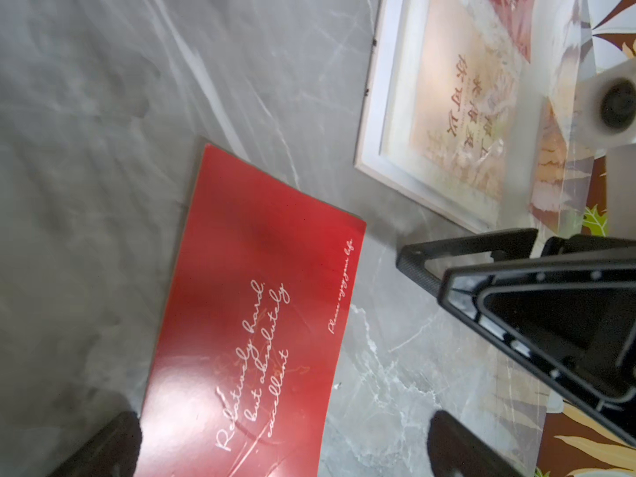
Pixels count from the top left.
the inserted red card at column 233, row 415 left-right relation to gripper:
left
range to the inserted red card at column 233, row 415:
12.2 cm
